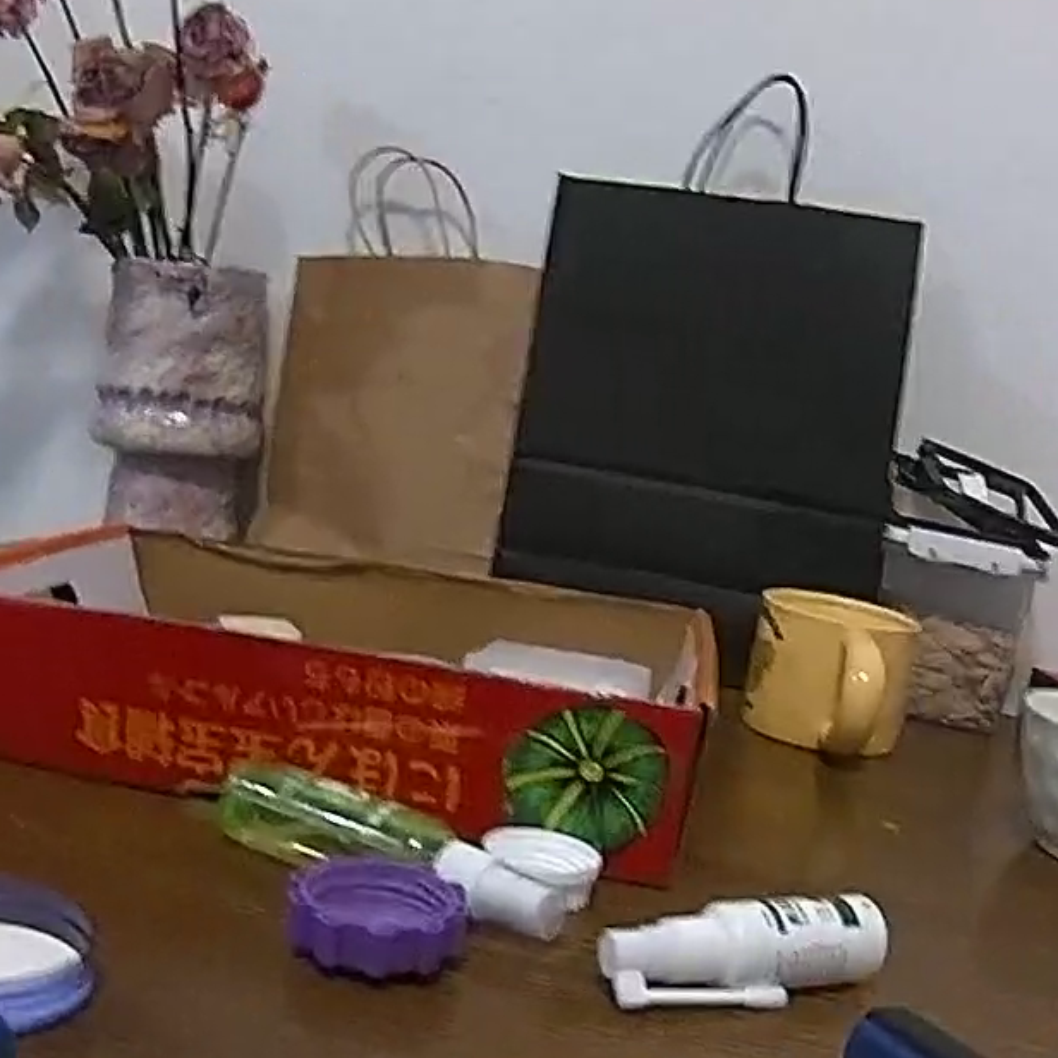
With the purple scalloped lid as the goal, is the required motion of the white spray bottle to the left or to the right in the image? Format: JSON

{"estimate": "left"}

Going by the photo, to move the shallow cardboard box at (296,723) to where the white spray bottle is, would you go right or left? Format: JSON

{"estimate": "right"}

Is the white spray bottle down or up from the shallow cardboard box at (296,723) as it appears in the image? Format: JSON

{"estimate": "down"}

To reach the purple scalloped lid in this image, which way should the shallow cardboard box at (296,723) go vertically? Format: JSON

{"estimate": "down"}

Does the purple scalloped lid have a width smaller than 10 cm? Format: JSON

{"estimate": true}

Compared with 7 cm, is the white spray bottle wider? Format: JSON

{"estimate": false}

